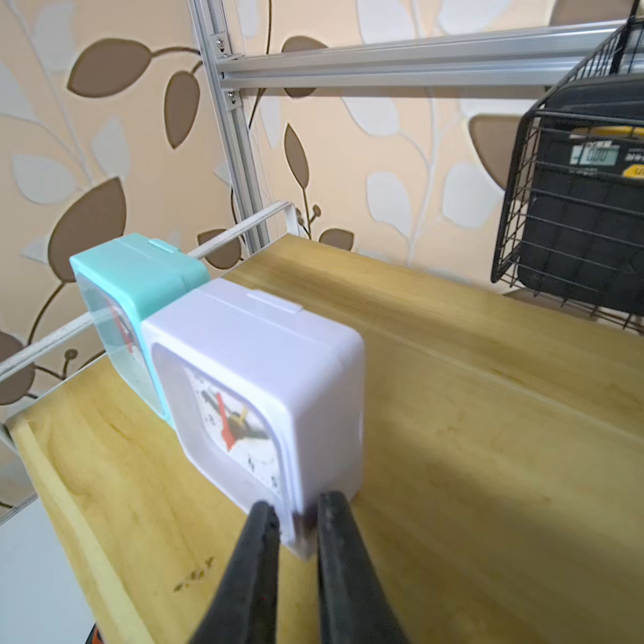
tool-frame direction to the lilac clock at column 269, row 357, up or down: up
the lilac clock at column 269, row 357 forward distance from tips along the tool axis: 1.2 cm
